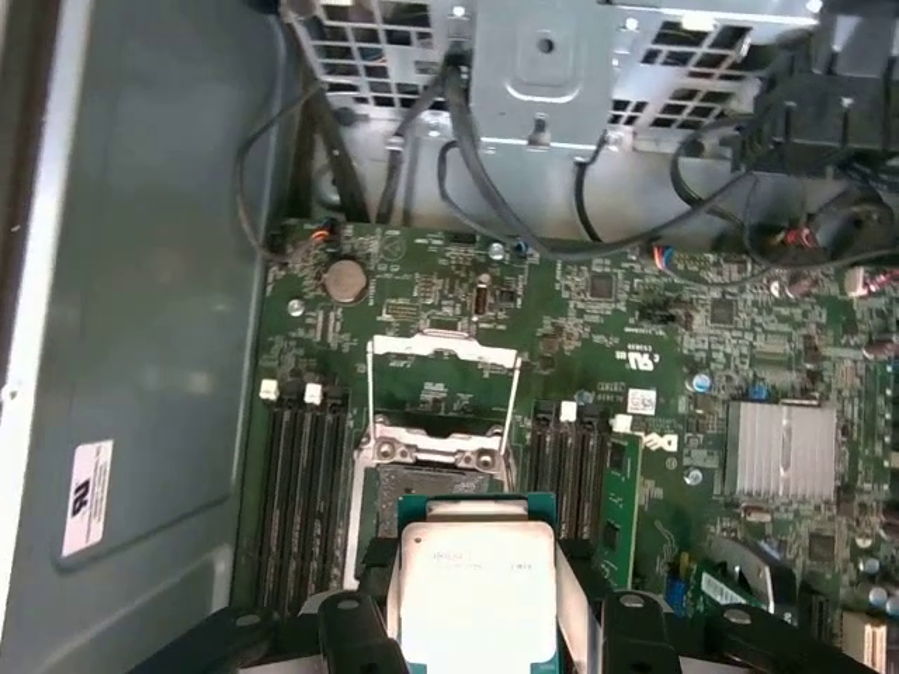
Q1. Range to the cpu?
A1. The camera is separated from the cpu by 153mm.

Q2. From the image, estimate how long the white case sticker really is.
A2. The physical length of the white case sticker comes to roughly 30mm.

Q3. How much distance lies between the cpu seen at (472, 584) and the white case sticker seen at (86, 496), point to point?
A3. Going straight from the cpu to the white case sticker covers 111mm.

